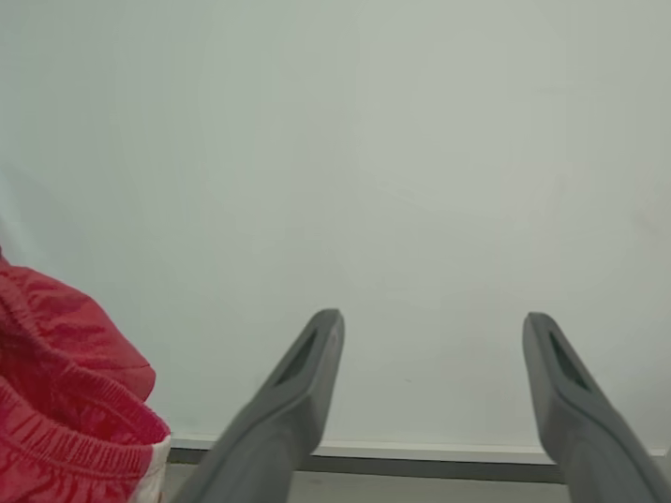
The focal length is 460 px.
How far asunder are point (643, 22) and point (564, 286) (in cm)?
32.4

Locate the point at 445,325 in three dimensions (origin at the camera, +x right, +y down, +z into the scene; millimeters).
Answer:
(162, 110, 661)

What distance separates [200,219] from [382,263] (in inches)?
11.72

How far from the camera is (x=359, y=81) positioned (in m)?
0.611

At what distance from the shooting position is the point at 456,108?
1.865ft

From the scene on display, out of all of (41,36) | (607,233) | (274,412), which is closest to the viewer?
(274,412)

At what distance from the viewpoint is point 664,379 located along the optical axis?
1.802 feet

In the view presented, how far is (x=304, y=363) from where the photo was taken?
0.092 metres

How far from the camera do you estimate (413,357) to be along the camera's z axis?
0.699 m

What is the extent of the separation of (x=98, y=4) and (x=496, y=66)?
559 mm

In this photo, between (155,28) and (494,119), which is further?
(155,28)

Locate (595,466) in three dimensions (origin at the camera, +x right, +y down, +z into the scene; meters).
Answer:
(0.039, 0.033, 0.061)

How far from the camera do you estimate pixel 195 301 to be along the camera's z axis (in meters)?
0.828

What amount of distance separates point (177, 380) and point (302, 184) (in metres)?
0.472

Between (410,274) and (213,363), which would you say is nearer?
(410,274)

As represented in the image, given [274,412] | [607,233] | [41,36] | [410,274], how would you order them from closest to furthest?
[274,412] < [607,233] < [410,274] < [41,36]

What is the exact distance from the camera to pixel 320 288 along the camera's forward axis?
2.382 feet

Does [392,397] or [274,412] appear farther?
[392,397]

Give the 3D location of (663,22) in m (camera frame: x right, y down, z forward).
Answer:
(0.353, -0.256, 0.450)

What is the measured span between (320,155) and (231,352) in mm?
390

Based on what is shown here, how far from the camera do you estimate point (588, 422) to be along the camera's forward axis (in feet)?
0.217

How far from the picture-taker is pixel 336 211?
26.64 inches
